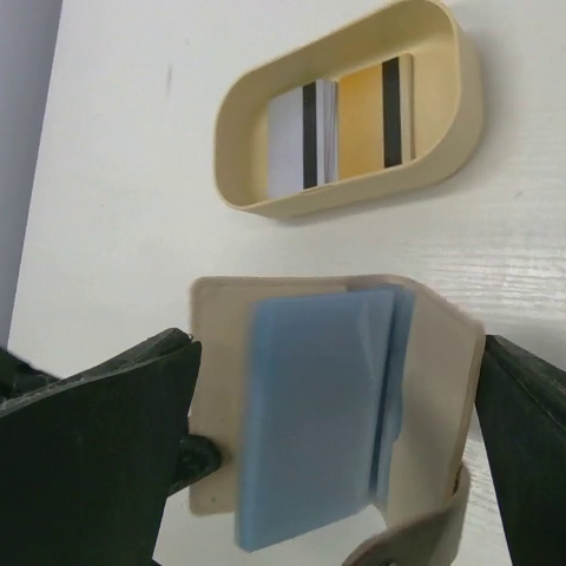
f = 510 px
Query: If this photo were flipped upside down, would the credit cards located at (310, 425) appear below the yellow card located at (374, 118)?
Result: no
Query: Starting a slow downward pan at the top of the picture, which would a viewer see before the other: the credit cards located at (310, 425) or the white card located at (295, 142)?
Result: the white card
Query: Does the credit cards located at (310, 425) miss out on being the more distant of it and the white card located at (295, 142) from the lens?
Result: yes
